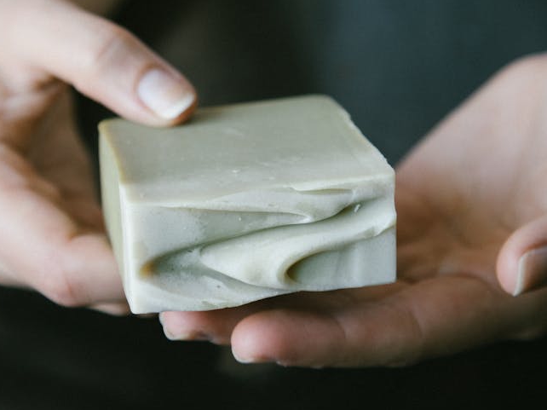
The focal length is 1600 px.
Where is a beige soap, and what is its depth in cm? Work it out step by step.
Position in the image: (246, 204)
Endpoints: (106, 212), (393, 199)
Apparent span = √((393 − 106)² + (212 − 199)²) = 287 px
True span ≈ 7.0 cm
Depth = focal length × true span ÷ apparent span = 1600 × 7.0 ÷ 287 = 39.0 cm
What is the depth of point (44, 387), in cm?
40.6
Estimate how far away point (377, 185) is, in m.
0.38
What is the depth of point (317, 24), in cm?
56.7
